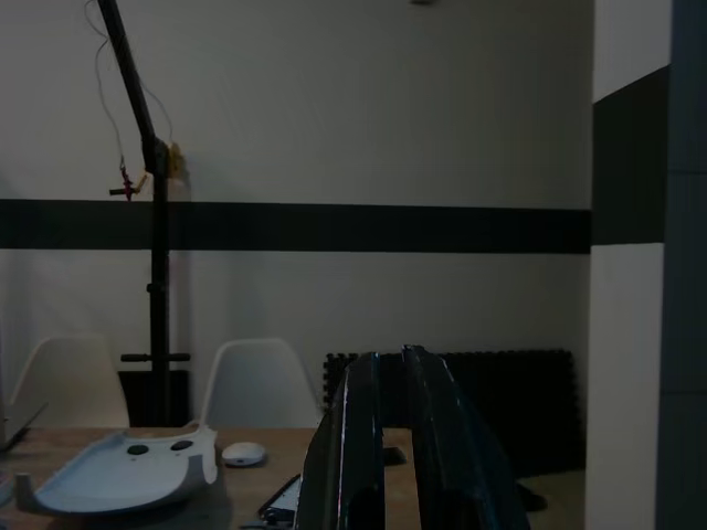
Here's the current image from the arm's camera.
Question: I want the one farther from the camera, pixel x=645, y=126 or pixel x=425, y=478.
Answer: Of pixel x=645, y=126 and pixel x=425, y=478, the more remote from the camera is pixel x=645, y=126.

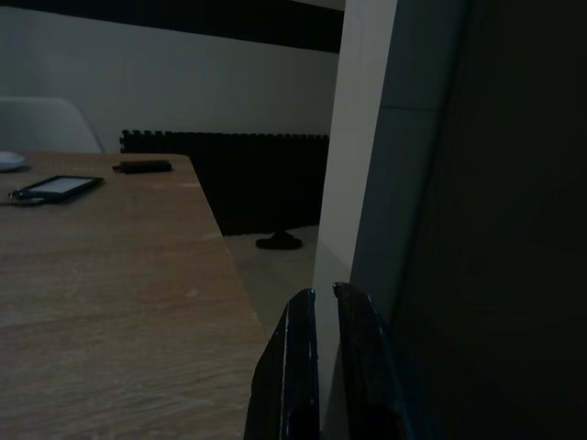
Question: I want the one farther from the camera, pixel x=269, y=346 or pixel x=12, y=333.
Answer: Of pixel x=269, y=346 and pixel x=12, y=333, the more remote from the camera is pixel x=12, y=333.

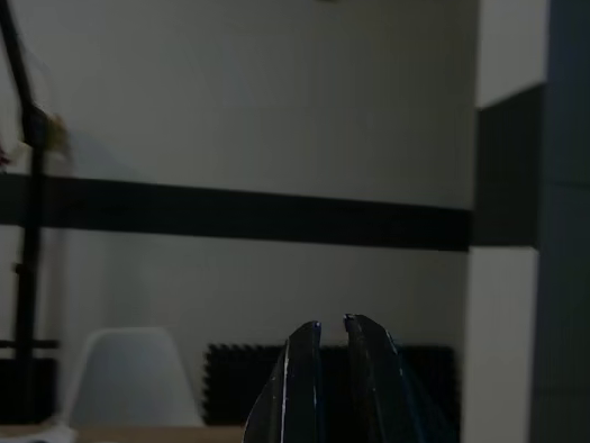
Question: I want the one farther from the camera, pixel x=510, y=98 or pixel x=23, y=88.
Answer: Of pixel x=510, y=98 and pixel x=23, y=88, the more remote from the camera is pixel x=23, y=88.

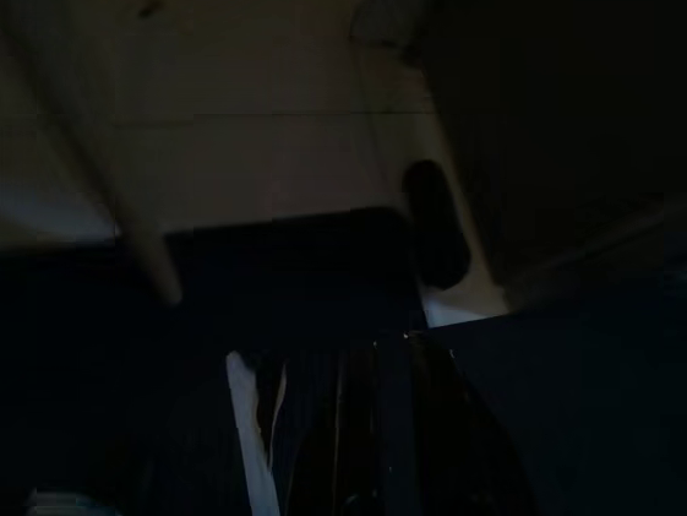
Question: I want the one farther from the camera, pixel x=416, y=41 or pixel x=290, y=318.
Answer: Of pixel x=416, y=41 and pixel x=290, y=318, the more remote from the camera is pixel x=416, y=41.

